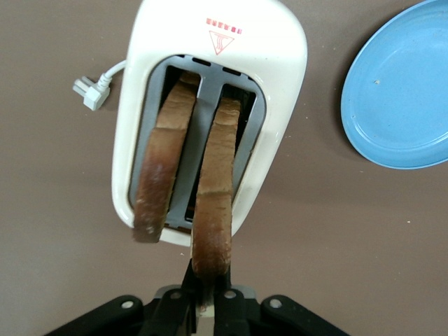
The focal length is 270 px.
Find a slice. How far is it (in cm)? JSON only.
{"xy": [165, 143], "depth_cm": 15.8}
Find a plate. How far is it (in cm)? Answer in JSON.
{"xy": [394, 103], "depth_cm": 33.9}
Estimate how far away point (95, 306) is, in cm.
56.0
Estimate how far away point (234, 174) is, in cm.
22.5
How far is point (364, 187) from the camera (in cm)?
40.6
